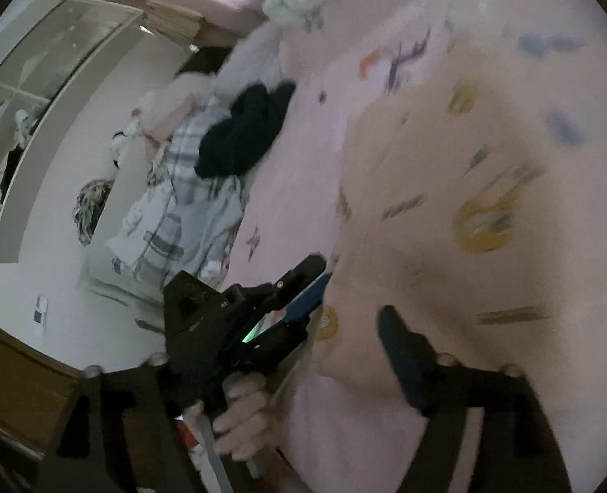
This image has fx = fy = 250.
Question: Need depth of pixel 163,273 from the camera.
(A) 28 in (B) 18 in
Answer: (A)

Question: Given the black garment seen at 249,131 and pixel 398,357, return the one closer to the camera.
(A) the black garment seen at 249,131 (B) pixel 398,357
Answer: (B)

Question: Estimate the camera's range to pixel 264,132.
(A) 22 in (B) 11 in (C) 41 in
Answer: (A)

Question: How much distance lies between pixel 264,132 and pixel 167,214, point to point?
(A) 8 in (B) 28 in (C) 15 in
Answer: (C)

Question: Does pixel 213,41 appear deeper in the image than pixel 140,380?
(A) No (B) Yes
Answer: (B)

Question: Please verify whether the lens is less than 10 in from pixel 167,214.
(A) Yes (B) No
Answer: (B)

